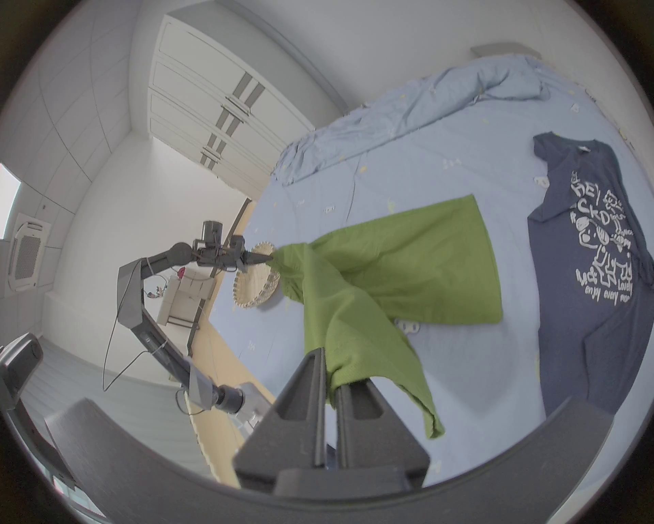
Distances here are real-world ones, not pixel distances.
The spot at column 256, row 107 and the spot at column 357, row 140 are 98.2 cm apart.
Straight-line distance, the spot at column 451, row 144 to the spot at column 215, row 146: 206.1 cm.
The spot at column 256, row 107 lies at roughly 101.2 cm from the camera.
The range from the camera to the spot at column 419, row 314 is 28.6 cm.
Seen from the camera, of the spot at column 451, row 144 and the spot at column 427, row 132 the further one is the spot at column 427, row 132.
